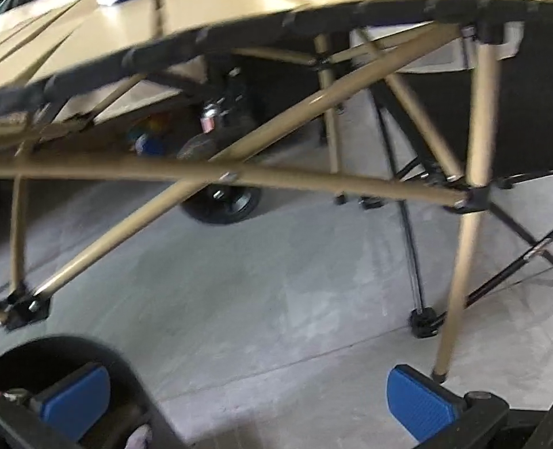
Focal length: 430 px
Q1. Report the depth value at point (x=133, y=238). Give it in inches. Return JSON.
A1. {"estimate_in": 35}

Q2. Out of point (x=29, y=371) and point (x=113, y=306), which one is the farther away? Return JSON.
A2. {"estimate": "point (x=113, y=306)"}

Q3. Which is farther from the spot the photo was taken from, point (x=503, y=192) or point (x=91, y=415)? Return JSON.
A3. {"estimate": "point (x=503, y=192)"}

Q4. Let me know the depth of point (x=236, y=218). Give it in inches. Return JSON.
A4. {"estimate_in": 33}

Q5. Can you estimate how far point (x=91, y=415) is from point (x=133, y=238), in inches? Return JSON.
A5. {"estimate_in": 32}

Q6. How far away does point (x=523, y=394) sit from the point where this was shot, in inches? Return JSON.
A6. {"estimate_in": 19}

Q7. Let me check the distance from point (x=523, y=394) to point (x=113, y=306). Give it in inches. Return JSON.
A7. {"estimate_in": 27}

